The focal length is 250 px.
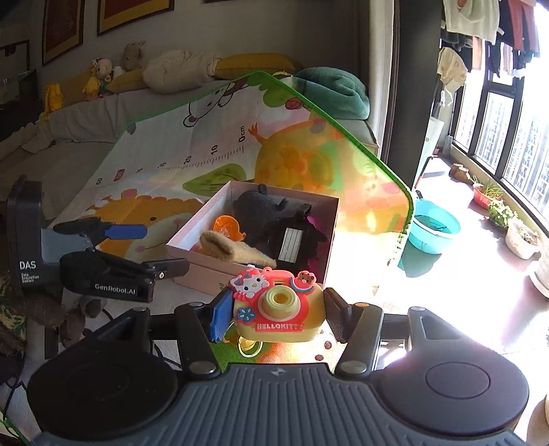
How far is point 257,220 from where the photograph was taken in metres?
0.38

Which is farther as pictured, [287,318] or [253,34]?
[253,34]

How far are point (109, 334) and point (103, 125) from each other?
5.673ft

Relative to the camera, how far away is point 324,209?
42.1 centimetres

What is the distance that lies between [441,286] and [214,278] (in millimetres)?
1179

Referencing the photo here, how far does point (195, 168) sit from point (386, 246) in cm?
52.9

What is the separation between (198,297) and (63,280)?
19.2 centimetres

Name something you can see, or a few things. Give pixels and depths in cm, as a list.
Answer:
- box [206,271]: 29.6 cm

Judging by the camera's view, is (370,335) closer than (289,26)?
Yes

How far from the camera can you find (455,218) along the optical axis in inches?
48.78

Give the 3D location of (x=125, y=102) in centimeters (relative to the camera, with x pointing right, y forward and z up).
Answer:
(-89.0, 115.8, 75.0)

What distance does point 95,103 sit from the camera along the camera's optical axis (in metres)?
1.20

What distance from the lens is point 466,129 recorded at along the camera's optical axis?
2470mm

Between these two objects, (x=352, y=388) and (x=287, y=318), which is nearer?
(x=352, y=388)

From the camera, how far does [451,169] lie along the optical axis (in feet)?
7.63

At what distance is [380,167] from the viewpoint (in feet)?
1.48

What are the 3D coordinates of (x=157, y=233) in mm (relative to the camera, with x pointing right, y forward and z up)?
(-217, 427, -4)

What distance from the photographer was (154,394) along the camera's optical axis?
0.144 feet
